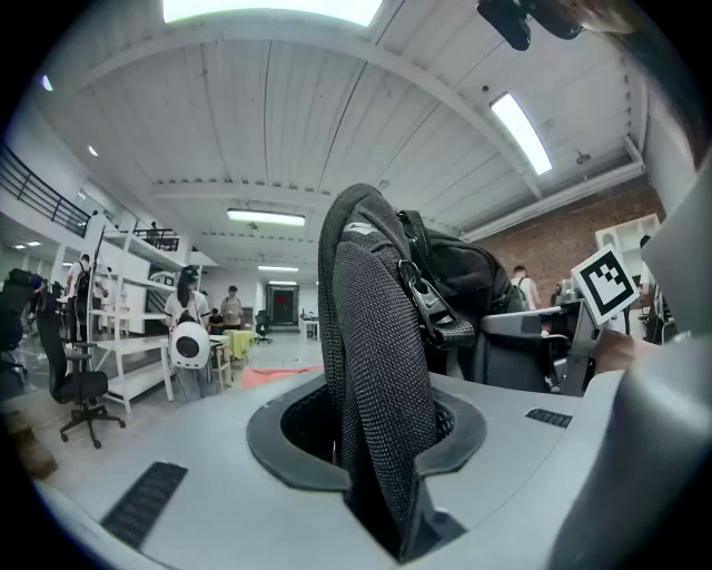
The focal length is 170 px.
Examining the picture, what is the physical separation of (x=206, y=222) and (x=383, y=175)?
11.213 ft

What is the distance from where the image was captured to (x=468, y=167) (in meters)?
1.697

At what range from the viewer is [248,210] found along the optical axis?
2045 mm

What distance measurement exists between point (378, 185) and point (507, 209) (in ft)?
8.352

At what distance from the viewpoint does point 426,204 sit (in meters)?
2.582

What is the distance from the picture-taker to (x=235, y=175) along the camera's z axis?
1686 millimetres

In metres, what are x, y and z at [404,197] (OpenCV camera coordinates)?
(0.712, -1.357, 2.434)

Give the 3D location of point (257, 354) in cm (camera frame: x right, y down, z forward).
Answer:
(-241.7, 169.0, 348.4)

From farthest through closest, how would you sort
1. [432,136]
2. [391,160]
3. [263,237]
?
[263,237]
[391,160]
[432,136]

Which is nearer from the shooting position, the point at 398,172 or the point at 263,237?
the point at 398,172

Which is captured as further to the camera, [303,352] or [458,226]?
[303,352]

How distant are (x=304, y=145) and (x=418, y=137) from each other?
1.225 m

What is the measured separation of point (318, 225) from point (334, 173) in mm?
1422

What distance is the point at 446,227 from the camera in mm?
3322

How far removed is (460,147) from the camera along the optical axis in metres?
1.431

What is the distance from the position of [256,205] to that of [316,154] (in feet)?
4.630

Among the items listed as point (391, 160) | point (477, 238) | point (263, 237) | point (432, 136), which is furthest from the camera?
point (263, 237)

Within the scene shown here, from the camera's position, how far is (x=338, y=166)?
5.971 feet

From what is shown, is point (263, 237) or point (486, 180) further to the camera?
point (263, 237)

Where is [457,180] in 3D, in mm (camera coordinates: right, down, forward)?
(1398, -1460, 1969)

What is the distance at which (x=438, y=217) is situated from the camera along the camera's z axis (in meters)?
2.976

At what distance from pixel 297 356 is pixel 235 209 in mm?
3197

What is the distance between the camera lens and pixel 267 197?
2025 mm
